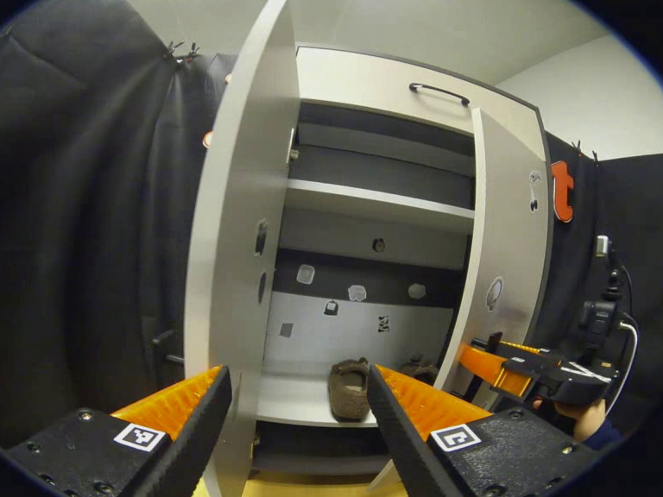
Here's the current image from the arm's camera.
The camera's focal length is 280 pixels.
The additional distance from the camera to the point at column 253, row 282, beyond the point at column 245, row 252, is 4 cm.
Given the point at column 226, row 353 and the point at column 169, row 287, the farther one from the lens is the point at column 169, row 287.
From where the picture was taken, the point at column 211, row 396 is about 9 cm away.
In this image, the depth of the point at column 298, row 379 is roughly 57 cm.
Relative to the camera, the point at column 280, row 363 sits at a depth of 63 cm.
